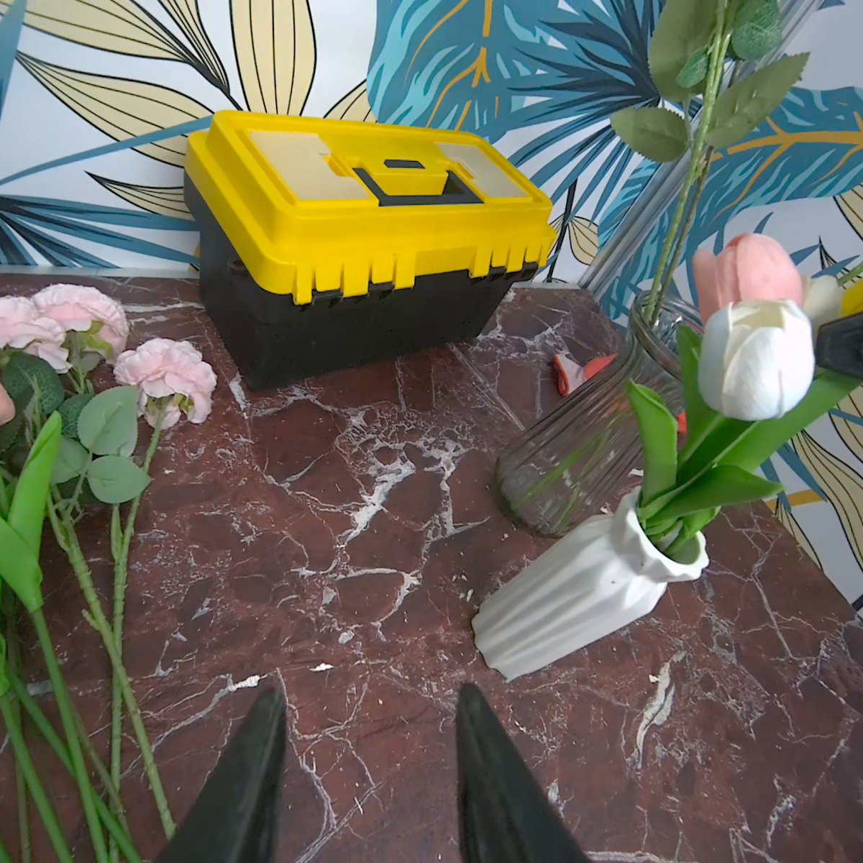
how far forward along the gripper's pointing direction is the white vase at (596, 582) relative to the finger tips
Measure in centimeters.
~15.4 cm

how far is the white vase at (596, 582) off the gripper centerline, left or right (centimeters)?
right by 13.5 cm

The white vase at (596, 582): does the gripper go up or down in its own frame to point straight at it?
down

